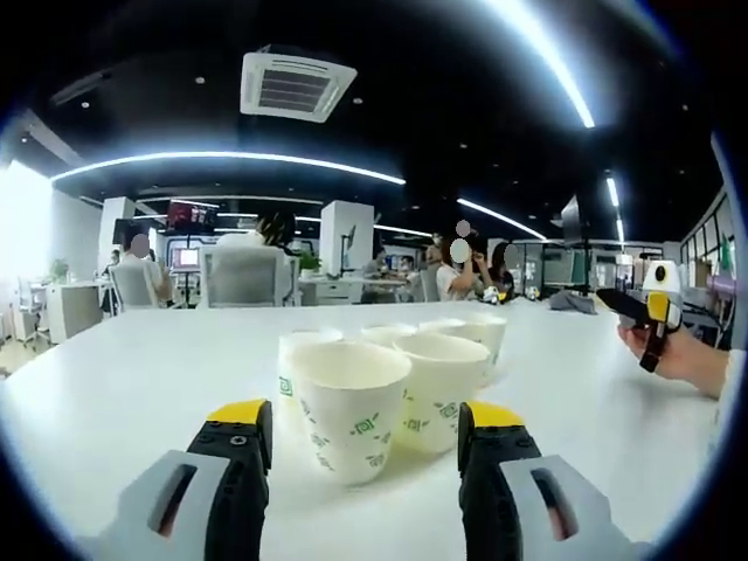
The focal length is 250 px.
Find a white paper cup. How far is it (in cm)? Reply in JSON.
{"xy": [382, 333], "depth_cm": 21.4}
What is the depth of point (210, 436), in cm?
6.4
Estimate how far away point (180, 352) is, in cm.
32.0
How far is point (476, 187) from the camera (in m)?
4.01
